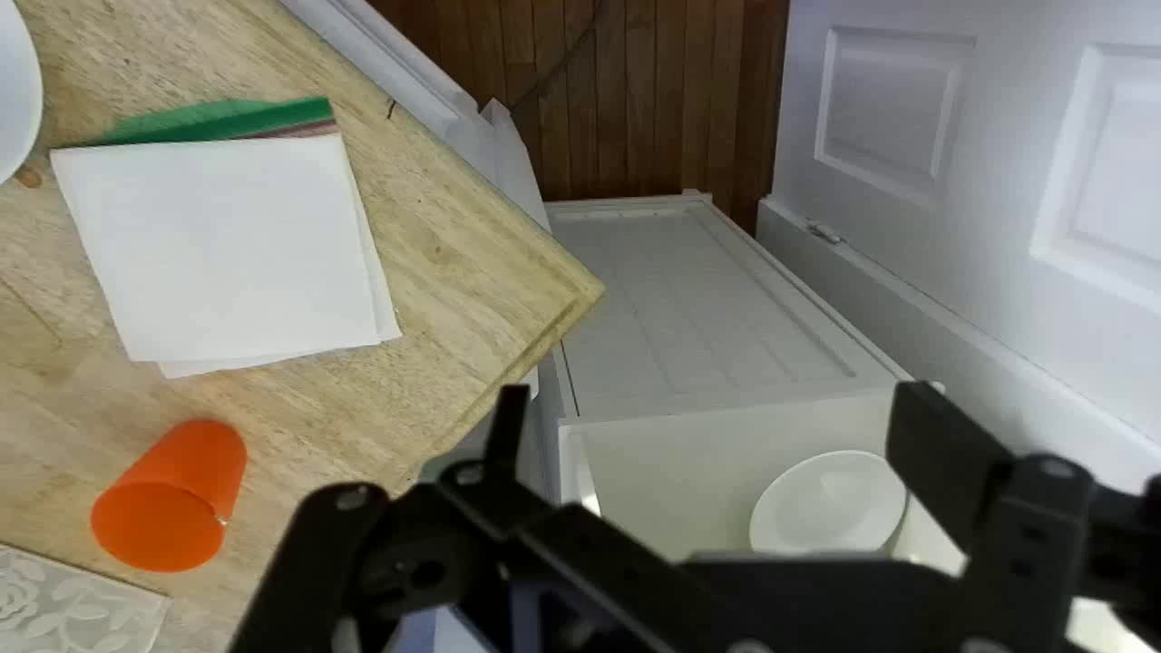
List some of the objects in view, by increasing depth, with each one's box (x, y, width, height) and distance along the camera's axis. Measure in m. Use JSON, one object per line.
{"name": "white plate", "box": [0, 0, 43, 182], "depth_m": 0.365}
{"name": "white paper napkin", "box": [52, 134, 347, 241], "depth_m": 0.430}
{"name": "orange plastic cup", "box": [91, 420, 155, 152], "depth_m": 0.430}
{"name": "white embossed placemat", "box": [0, 545, 170, 108], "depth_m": 0.526}
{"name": "white plate", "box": [750, 451, 156, 104], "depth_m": 0.699}
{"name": "white door", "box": [772, 0, 389, 441], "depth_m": 0.802}

